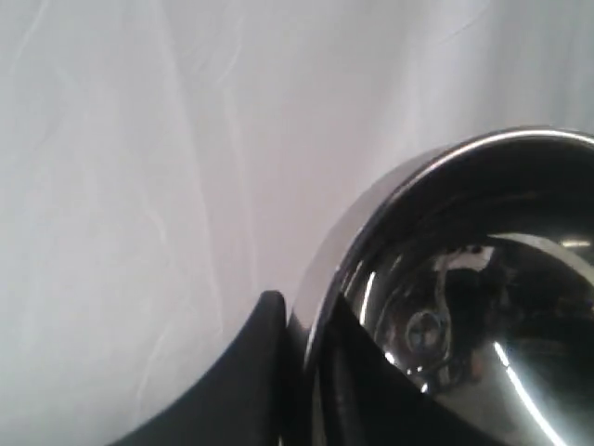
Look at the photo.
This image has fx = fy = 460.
Query: is the spot at (14, 30) behind the spot at (554, 38) depth-wise
Return a boolean.
Result: false
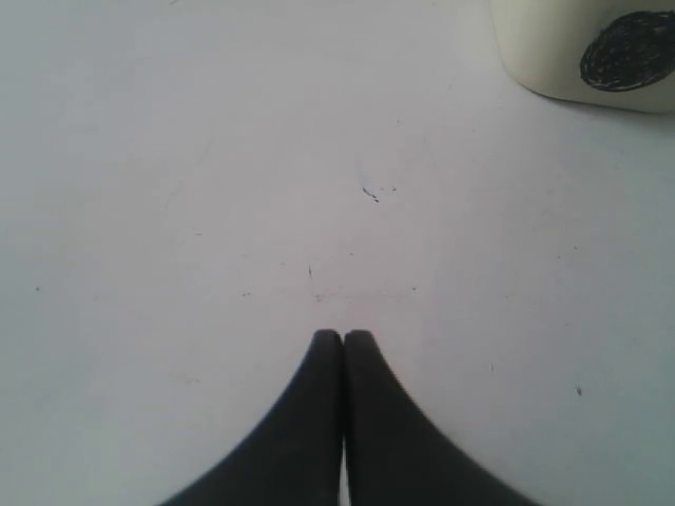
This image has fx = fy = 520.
Query: is the circle bin @ (591, 54) behind the spot at (603, 353) depth-wise
Return a boolean.
Result: true
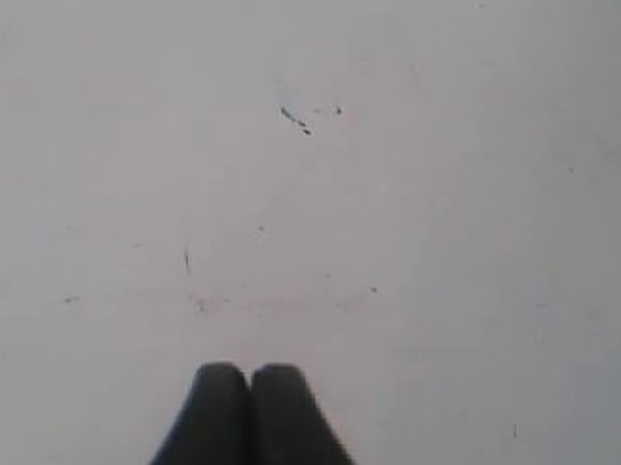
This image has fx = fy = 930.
Query: is the spot at (359, 298) behind the spot at (357, 90) depth-wise
Return a boolean.
Result: false
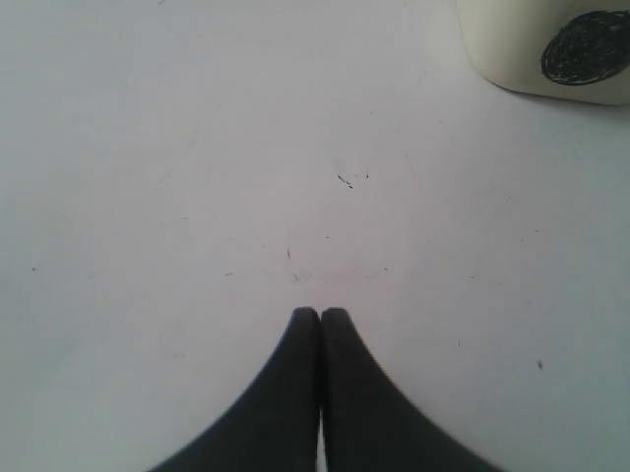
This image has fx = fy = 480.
Query: is the circle bin @ (551, 50) behind the spot at (564, 442) depth-wise
Return a boolean.
Result: true
